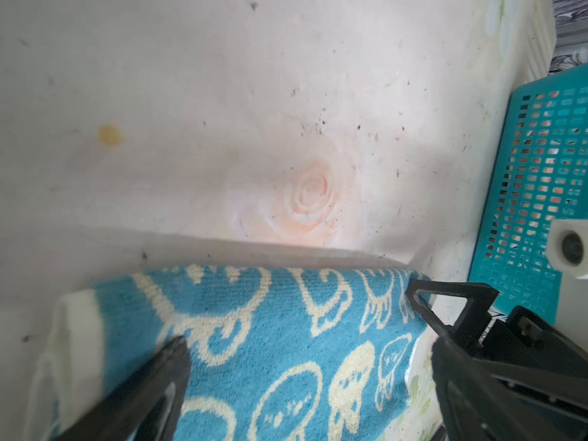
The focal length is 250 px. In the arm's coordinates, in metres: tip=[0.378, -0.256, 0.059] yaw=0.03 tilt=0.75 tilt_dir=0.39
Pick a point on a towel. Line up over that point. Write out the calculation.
Towel: at (300, 340)
Going straight down, the gripper lands at: (272, 321)
Offset right in the image: about 0.017 m
Offset up in the image: about -0.020 m
Image right, in the arm's axes = (cos(yaw), sin(yaw)) = (cos(0.03), sin(0.03)) = (1.000, 0.030)
Image up, in the arm's axes = (-sin(yaw), cos(yaw)) = (-0.030, 1.000)
Move = offset right * image right + offset up * image up = 0.017 * (1.000, 0.030) + (-0.020) * (-0.030, 1.000) = (0.018, -0.019) m
New position = tip + move = (0.378, -0.256) + (0.018, -0.019) = (0.396, -0.275) m
Distance to move = sqrt(0.018^2 + (-0.019)^2) = 0.026 m
Lined up to begin with (within 0.02 m)? 0.026 >= 0.02, so no
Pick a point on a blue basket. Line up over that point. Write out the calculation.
Blue basket: at (564, 112)
Going straight down, the gripper lands at: (272, 321)
Offset right in the image: about 0.371 m
Offset up in the image: about 0.112 m
Image right, in the arm's axes = (cos(yaw), sin(yaw)) = (cos(0.03), sin(0.03)) = (1.000, 0.030)
Image up, in the arm's axes = (-sin(yaw), cos(yaw)) = (-0.030, 1.000)
Move = offset right * image right + offset up * image up = 0.371 * (1.000, 0.030) + 0.112 * (-0.030, 1.000) = (0.368, 0.123) m
New position = tip + move = (0.378, -0.256) + (0.368, 0.123) = (0.746, -0.133) m
Distance to move = sqrt(0.368^2 + 0.123^2) = 0.388 m
Lined up to begin with (within 0.02 m)? 0.388 >= 0.02, so no
